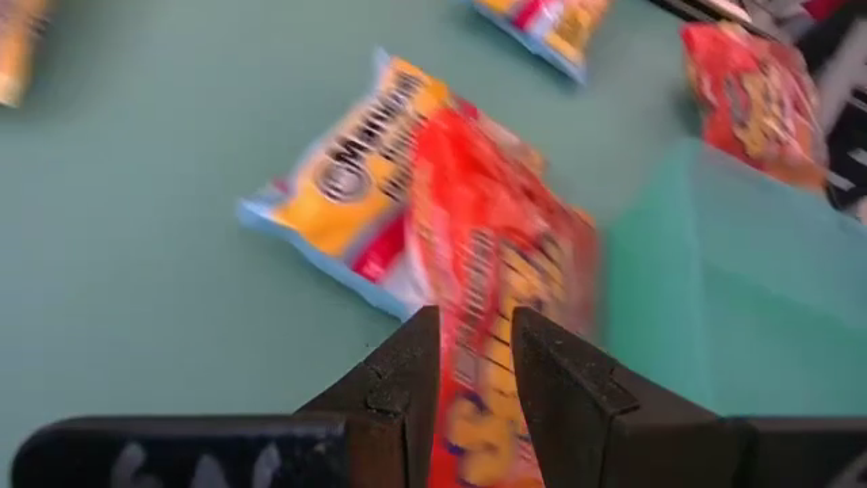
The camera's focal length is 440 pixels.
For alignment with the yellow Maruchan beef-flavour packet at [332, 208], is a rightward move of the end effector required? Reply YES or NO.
NO
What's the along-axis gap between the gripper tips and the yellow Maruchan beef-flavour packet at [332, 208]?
About 0.076 m
